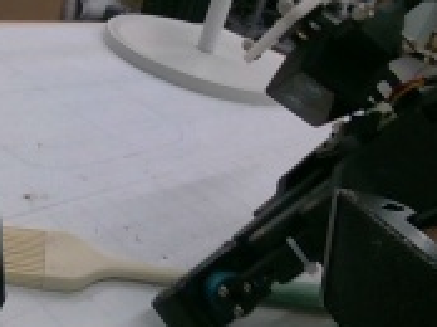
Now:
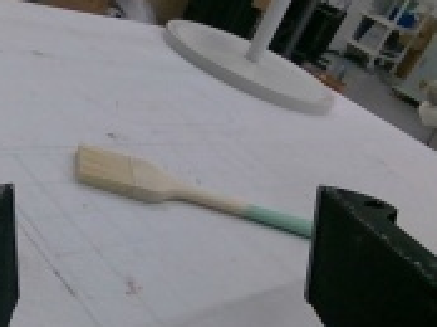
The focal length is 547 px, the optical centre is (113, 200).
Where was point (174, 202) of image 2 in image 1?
[101, 284]
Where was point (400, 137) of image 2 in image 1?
hidden
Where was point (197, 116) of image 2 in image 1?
[140, 141]
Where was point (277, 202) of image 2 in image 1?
hidden
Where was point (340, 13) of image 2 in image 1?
out of view
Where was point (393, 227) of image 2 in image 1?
on the gripper
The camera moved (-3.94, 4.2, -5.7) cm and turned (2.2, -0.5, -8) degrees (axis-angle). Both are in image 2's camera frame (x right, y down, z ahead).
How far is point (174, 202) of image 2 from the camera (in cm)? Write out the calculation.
Same point in image 1: (101, 284)
Lens distortion: small
With the camera's turn undone = (101, 284) rotated by (-2.2, 0.5, 8) degrees = (93, 303)
Parallax in y = 303 - 202 = 101 px
Pixels from centre = 303 - 200 = 103 px
Depth = (focal length × move down - pixels from centre × move ahead) / parallax = (547 × 4.2 - 103 × (-5.7)) / 101 = (2297.4 - (-587.1)) / 101 = 2884.5 / 101 = 28.6 cm
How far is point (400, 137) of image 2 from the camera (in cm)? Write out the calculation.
Same point in image 1: hidden, so can't triangulate
Estimated depth ≈ 63.0 cm
